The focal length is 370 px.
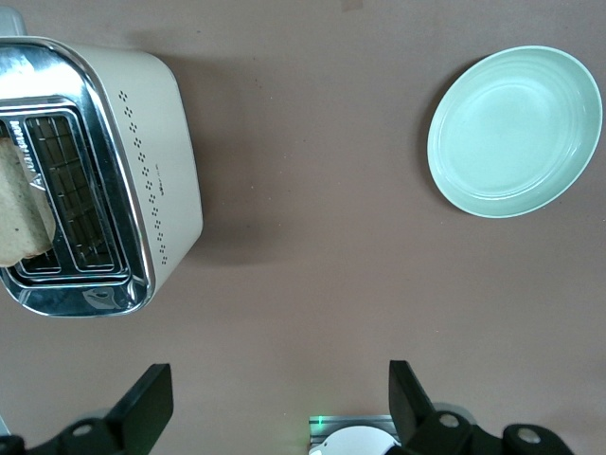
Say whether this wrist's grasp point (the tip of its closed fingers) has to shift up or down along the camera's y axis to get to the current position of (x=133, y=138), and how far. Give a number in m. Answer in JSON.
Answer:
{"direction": "up", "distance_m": 0.143}

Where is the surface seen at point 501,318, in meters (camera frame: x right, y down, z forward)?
(0.300, 0.133, 0.560)

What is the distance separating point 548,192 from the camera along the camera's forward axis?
0.460 metres

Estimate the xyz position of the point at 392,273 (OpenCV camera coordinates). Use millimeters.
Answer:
(126, 62, 537)

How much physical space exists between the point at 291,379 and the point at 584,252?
0.488 meters

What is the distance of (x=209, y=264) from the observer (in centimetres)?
54.3

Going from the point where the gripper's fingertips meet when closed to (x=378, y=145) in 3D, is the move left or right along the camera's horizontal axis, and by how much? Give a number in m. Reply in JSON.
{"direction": "right", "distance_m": 0.102}

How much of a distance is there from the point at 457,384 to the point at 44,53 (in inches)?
27.13

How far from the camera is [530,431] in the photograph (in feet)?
0.313

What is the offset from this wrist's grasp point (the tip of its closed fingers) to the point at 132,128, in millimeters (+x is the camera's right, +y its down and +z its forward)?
(-142, -153, 156)

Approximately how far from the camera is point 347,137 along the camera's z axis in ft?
1.519

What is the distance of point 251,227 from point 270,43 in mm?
235

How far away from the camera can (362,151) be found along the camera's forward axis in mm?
469

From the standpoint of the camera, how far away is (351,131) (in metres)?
0.460

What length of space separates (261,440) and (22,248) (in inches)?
21.91

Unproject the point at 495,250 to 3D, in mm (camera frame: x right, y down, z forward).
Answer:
(268, 27, 516)

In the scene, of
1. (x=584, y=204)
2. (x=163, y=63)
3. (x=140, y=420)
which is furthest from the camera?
(x=584, y=204)

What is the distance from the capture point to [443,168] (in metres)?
0.460

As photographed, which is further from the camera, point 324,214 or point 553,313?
point 553,313

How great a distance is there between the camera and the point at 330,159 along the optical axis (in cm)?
47.5

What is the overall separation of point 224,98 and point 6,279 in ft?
0.982

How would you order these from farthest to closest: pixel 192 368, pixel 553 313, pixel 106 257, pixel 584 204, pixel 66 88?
pixel 192 368 → pixel 553 313 → pixel 584 204 → pixel 106 257 → pixel 66 88

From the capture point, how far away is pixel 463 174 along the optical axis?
467 mm

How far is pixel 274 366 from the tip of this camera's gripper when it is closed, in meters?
0.483

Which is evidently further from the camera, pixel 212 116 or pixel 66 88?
pixel 212 116

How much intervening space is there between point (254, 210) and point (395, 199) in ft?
0.631

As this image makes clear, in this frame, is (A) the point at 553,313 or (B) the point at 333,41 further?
(A) the point at 553,313
